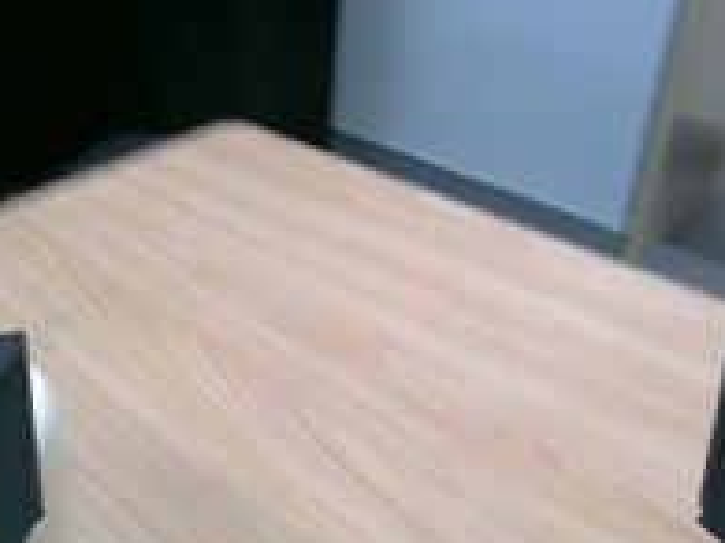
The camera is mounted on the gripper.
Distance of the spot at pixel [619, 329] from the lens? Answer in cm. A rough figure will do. Roughly 47 cm.
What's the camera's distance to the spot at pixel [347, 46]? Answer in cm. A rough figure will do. Roughly 190 cm.
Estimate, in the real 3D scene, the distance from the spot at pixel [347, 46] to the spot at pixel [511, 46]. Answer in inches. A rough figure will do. Roughly 16 in.
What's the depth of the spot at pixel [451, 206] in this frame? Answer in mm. Roughly 587 mm.
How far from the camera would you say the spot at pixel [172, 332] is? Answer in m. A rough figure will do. Roughly 0.45 m.
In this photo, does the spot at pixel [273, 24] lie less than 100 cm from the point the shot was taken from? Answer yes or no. No.
